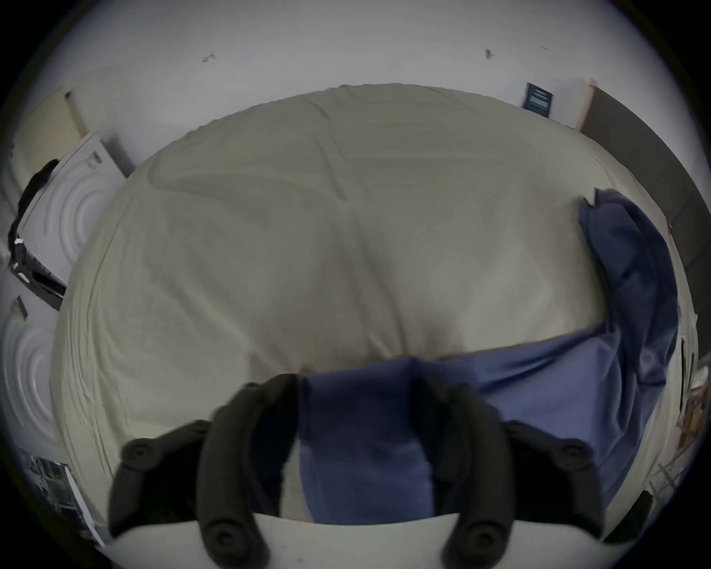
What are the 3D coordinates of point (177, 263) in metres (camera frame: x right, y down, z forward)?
(-0.160, -0.019, 0.145)

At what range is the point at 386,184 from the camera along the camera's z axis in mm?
163

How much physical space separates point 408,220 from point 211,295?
0.496 feet

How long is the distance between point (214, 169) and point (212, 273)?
0.195 meters

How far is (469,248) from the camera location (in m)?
0.129

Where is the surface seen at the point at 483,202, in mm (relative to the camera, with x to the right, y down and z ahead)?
(109, -71, 150)

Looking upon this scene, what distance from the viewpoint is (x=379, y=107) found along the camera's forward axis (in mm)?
285

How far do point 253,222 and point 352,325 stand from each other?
118 mm

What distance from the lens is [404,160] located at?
0.595 ft

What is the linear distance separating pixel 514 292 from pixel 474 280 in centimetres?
3.1

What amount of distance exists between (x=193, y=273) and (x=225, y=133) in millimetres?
395

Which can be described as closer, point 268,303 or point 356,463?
point 356,463

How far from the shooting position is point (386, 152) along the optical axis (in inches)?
7.53

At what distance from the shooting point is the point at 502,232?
0.441 feet

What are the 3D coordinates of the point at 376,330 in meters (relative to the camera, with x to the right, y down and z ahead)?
(0.011, 0.024, 0.110)

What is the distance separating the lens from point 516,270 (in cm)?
11.9

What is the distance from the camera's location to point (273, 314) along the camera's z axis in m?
0.118

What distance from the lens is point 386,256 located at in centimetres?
13.0

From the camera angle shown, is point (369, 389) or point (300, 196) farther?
point (300, 196)

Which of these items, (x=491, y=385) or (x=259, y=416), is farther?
(x=491, y=385)

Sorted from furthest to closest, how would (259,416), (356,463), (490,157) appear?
(490,157)
(356,463)
(259,416)

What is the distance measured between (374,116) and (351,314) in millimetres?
313

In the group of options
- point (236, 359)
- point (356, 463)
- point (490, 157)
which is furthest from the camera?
point (490, 157)
